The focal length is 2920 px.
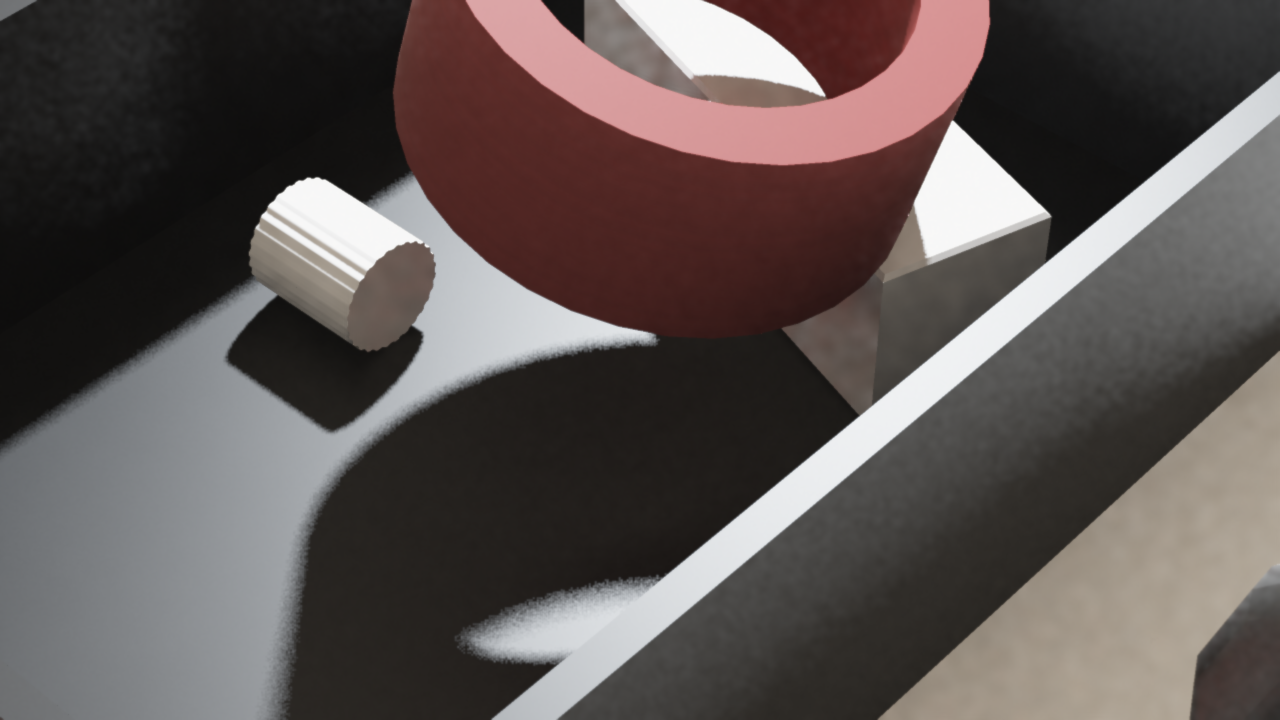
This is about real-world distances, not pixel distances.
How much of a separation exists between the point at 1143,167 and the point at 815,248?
0.454 feet

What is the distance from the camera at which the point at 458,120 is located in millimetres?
515

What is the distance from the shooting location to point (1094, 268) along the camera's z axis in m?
0.503

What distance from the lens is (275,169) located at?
0.631m

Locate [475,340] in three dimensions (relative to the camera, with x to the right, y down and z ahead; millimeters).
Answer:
(-33, -4, 593)

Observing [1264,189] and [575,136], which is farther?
[1264,189]

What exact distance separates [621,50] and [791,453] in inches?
4.01

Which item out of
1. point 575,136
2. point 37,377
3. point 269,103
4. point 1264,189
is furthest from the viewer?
point 269,103

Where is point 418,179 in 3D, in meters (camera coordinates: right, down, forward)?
(-0.041, -0.033, 0.536)

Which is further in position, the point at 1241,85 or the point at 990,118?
the point at 990,118

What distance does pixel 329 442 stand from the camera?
0.571 metres

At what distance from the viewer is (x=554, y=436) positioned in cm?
57.3

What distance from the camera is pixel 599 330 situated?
1.954 ft

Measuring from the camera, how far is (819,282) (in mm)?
528

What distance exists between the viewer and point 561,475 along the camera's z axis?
0.566 m

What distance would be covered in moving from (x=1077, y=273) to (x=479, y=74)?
0.356 feet

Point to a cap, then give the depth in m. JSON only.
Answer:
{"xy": [342, 264], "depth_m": 0.576}
